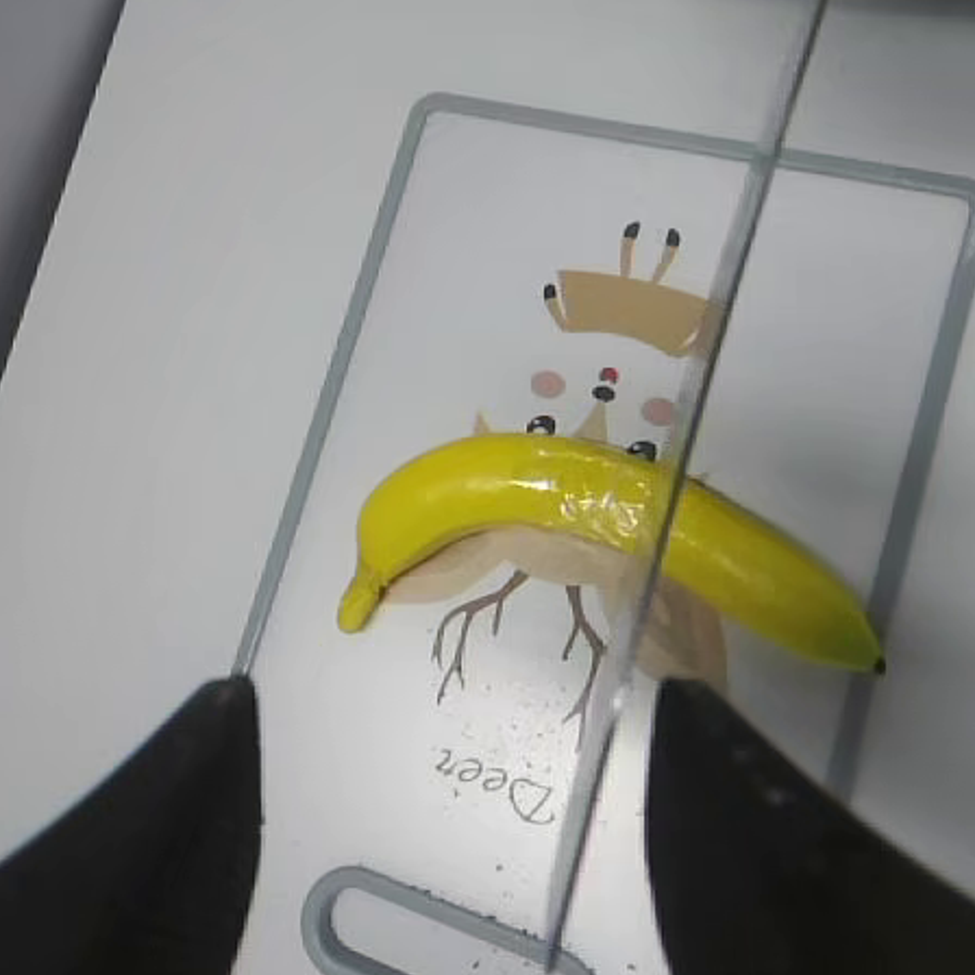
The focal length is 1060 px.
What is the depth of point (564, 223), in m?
0.403
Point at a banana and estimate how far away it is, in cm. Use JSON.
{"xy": [573, 486], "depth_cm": 35.7}
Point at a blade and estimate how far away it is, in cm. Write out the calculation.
Location: (597, 712)
Edge pixels: (544, 929), (799, 31)
Span in the image = √((799 − 544)² + (929 − 31)²) = 934 px
Actual span ≈ 33.7 cm
Depth = focal length × actual span ÷ span in the image = 1060 × 33.7 ÷ 934 = 38.2 cm
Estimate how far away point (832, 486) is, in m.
0.368
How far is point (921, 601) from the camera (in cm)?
36.3
